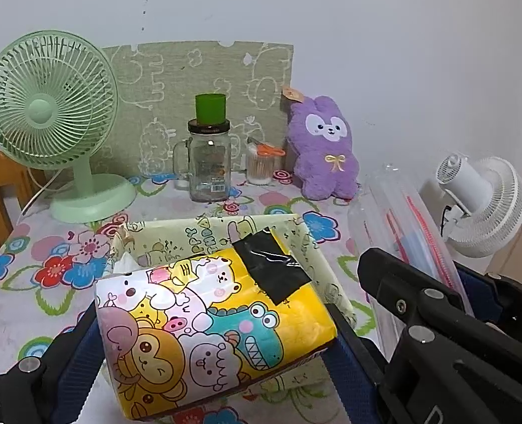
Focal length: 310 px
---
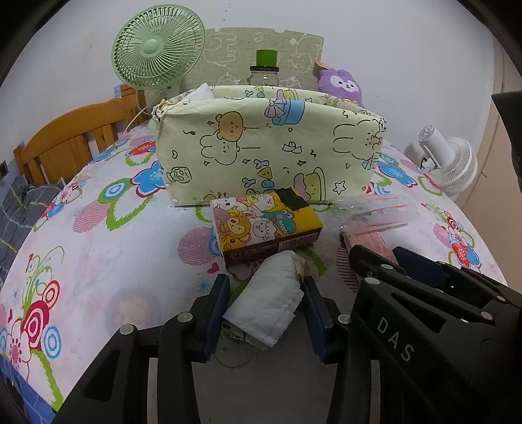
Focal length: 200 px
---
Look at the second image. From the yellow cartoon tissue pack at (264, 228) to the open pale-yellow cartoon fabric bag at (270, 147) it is 2.5 inches.
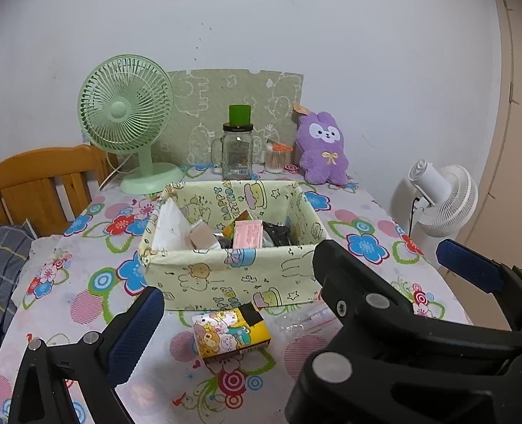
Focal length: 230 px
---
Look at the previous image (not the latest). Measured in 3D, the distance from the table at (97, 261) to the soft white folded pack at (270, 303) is 6.0 inches.
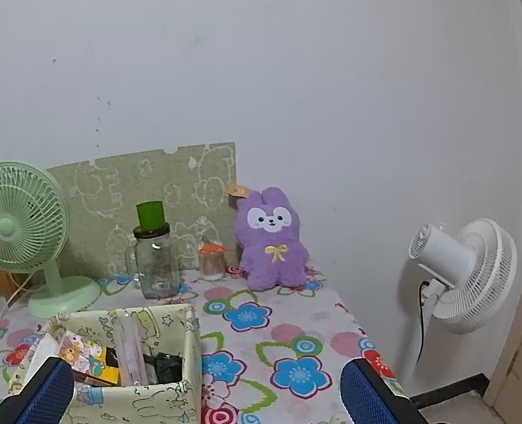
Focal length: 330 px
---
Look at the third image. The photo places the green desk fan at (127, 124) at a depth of 14.9 inches.
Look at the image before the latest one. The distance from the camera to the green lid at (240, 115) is 19.6 inches.
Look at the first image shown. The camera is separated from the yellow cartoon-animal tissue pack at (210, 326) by 3.6 inches.
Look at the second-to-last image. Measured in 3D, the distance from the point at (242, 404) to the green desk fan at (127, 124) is 18.8 inches.
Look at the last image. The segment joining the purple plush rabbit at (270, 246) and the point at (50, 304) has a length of 18.2 inches.
